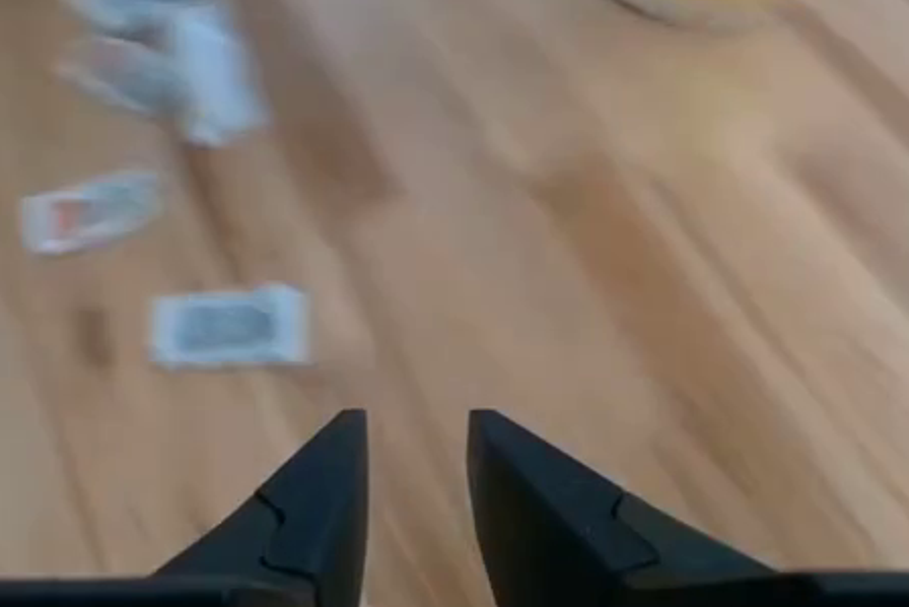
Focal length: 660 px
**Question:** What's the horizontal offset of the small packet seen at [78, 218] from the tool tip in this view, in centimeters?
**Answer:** About 15 centimeters left.

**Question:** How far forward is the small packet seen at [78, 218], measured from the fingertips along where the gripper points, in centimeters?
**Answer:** Still 21 centimeters.

